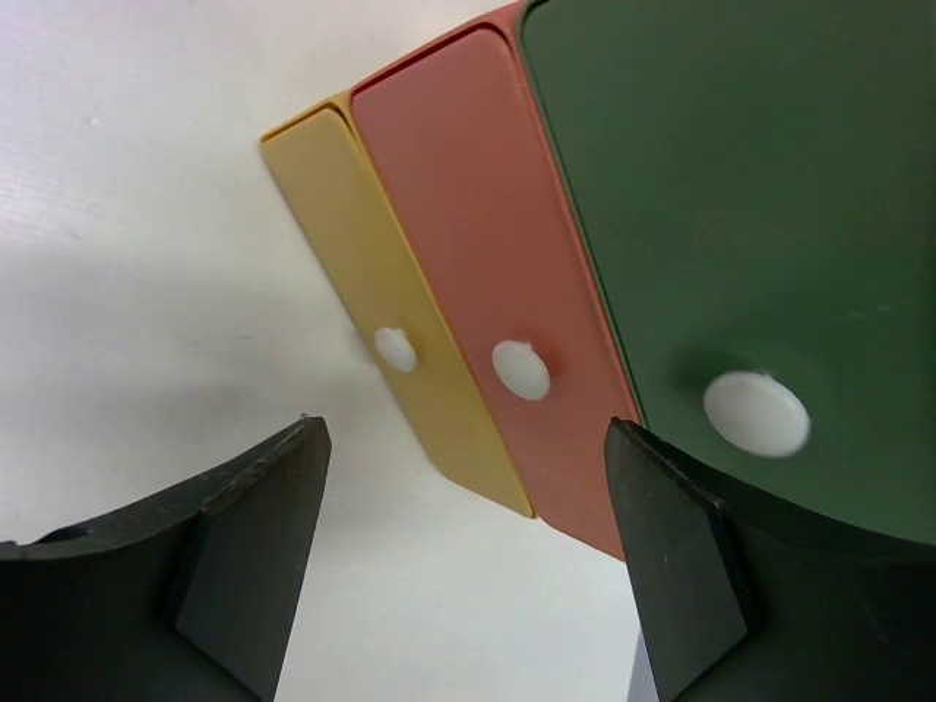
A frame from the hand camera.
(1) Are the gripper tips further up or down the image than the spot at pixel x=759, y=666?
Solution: up
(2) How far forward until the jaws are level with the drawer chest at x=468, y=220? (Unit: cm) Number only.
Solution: 4.9
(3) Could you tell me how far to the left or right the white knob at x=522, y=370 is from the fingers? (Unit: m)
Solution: right 0.018
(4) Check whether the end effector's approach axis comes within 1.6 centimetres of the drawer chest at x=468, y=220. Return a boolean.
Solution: false
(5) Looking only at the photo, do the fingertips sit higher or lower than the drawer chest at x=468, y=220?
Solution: lower
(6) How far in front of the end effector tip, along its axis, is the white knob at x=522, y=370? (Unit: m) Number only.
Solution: 0.028
